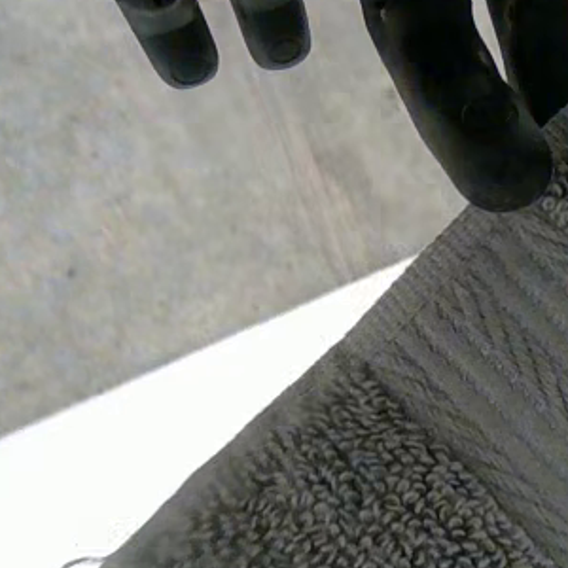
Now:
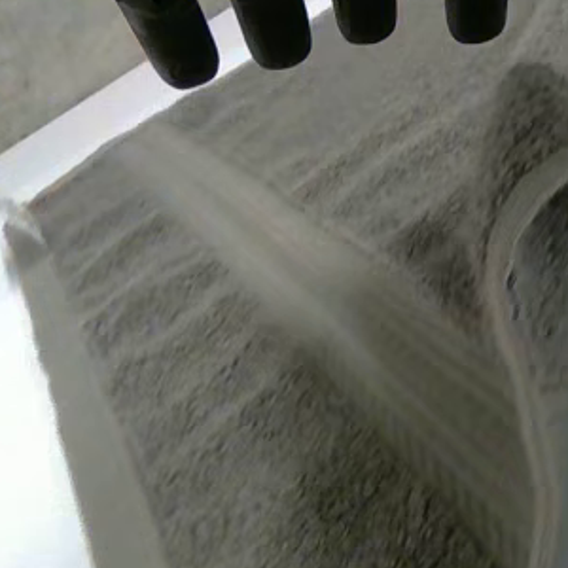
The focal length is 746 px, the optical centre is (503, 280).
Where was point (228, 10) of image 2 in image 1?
[326, 297]
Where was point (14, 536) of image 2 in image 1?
out of view
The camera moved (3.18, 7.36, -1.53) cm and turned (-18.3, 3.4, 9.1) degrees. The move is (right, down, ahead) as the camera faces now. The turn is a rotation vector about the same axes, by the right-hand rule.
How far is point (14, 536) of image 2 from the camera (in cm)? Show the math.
In image 1: out of view, so can't triangulate
Depth: about 21.0 cm
